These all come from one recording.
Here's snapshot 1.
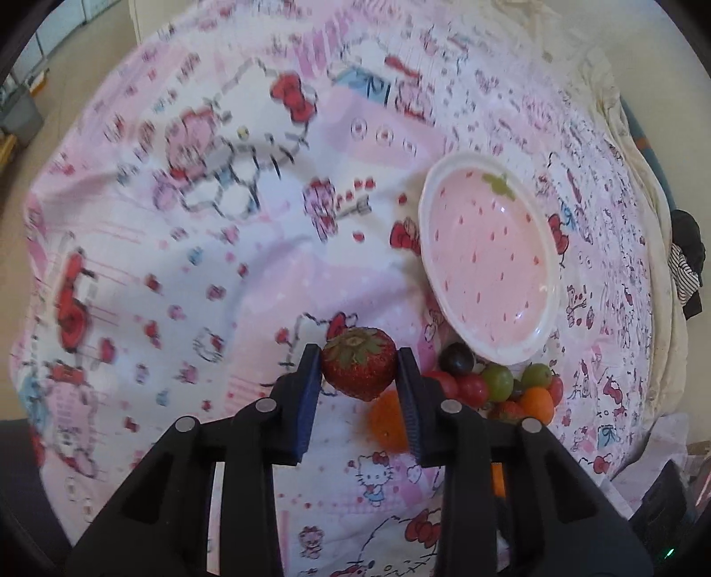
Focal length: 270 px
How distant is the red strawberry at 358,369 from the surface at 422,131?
20.8 centimeters.
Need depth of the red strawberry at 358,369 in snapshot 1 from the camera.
10.4 centimeters.
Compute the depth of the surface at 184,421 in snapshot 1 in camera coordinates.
6.4 centimeters.
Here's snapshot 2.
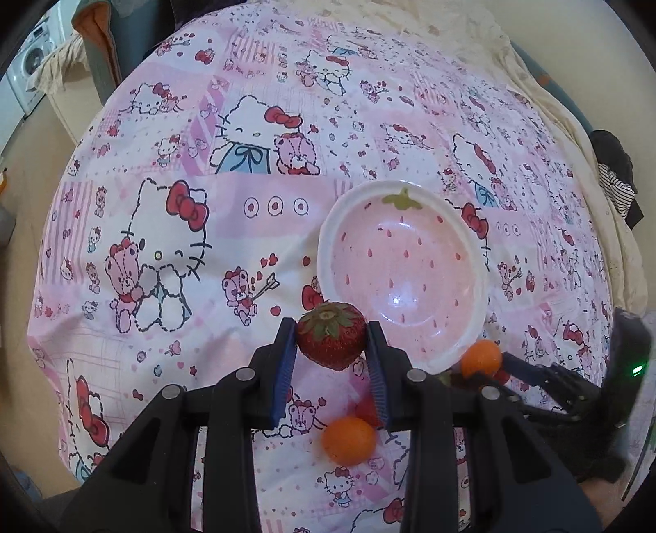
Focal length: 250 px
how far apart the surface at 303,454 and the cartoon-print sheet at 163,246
20.4 centimeters.
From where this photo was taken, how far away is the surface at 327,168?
24.0 centimeters.
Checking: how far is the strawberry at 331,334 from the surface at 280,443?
13.2 centimeters.
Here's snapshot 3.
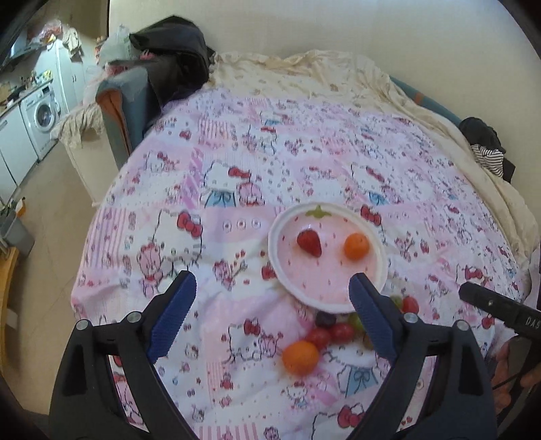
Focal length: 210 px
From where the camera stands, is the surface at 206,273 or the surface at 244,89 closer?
The surface at 206,273.
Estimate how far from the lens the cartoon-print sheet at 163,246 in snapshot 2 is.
17.3 centimeters.
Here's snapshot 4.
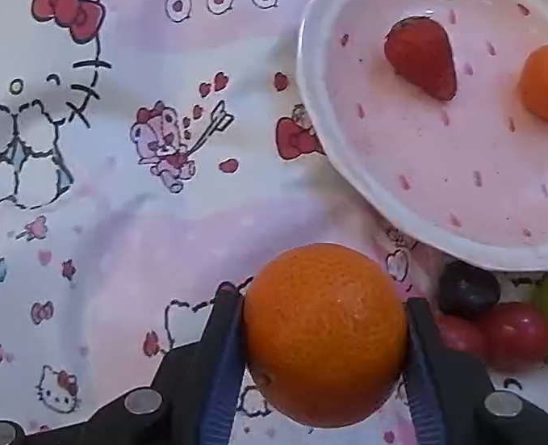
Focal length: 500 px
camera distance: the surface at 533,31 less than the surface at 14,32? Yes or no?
No.
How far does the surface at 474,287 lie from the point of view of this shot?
19.3 centimeters.
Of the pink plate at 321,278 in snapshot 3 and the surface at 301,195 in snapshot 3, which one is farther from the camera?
The surface at 301,195 in snapshot 3.
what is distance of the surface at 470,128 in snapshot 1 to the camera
24.6 centimeters.
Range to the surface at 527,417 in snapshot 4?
7.2 centimeters.
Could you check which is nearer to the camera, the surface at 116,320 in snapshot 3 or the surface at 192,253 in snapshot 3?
The surface at 116,320 in snapshot 3.
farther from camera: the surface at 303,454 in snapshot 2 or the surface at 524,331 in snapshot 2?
The surface at 524,331 in snapshot 2.
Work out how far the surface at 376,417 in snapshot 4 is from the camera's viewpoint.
18.4 centimeters.
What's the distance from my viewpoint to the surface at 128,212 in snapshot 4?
19.5 centimeters.
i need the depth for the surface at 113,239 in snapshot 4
18.8 centimeters.
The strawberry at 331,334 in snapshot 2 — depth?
10.3 centimeters.
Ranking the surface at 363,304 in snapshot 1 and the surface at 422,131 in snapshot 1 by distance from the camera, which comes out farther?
The surface at 422,131 in snapshot 1.
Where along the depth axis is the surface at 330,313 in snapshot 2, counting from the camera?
11.1 centimeters.
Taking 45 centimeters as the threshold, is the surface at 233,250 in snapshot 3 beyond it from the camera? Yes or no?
No.
